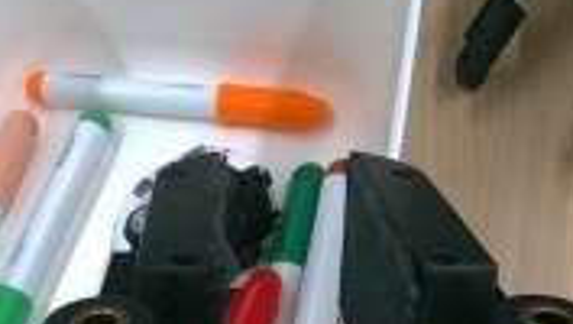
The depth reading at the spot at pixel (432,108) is 13 inches.
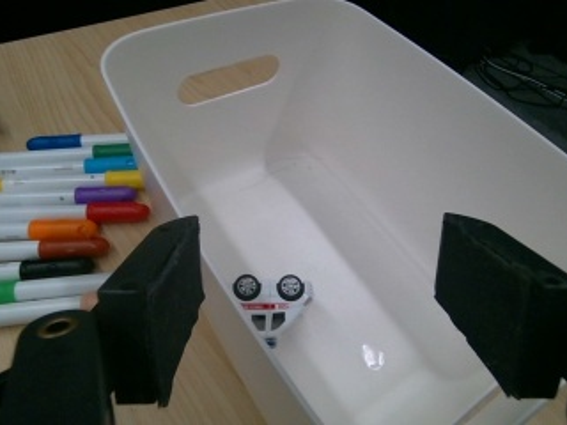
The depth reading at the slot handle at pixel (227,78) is 18 inches.
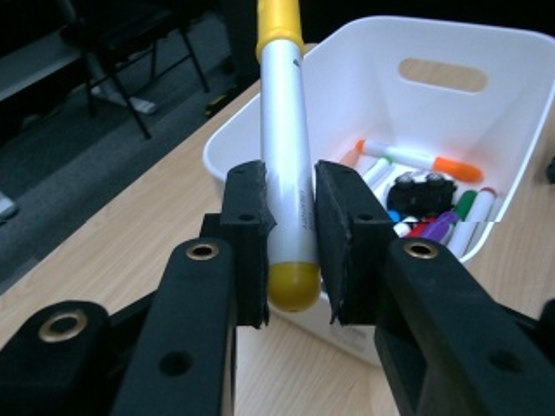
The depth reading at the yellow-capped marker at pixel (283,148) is 4 inches.
